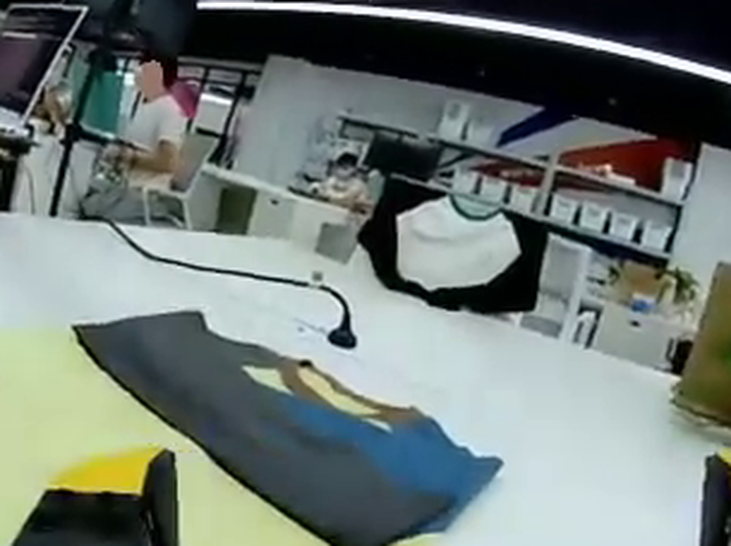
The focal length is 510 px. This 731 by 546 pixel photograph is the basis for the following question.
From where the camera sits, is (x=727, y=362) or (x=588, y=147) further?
(x=588, y=147)

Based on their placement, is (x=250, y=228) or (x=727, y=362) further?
(x=250, y=228)

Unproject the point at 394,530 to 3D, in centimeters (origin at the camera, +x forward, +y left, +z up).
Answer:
(25.5, -1.1, -14.4)

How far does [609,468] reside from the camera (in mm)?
421

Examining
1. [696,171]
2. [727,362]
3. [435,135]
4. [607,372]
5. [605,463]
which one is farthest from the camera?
[435,135]

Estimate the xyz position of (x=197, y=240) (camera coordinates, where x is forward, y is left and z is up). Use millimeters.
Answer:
(985, 341, 60)

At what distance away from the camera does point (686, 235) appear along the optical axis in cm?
425.0

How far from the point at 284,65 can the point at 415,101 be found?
81.74 inches

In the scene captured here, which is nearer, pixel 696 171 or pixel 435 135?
pixel 696 171

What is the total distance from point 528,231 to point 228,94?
631.4cm

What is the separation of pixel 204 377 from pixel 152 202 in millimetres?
2276

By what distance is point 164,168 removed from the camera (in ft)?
7.842

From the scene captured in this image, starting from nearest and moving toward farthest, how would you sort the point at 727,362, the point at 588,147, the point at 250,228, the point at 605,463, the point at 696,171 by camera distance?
1. the point at 605,463
2. the point at 727,362
3. the point at 250,228
4. the point at 696,171
5. the point at 588,147

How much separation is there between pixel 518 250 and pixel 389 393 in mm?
787

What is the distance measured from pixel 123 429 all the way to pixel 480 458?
0.845 ft

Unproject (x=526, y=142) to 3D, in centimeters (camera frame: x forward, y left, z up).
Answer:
(513.2, -171.6, 140.8)

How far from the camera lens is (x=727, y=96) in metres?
3.580

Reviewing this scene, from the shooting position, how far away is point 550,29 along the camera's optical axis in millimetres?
3383

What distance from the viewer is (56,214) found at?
1865 millimetres

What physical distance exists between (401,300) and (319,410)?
0.648 m

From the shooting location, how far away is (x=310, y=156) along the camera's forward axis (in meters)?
6.122

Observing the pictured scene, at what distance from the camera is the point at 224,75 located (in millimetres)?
6632

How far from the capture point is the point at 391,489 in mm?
303
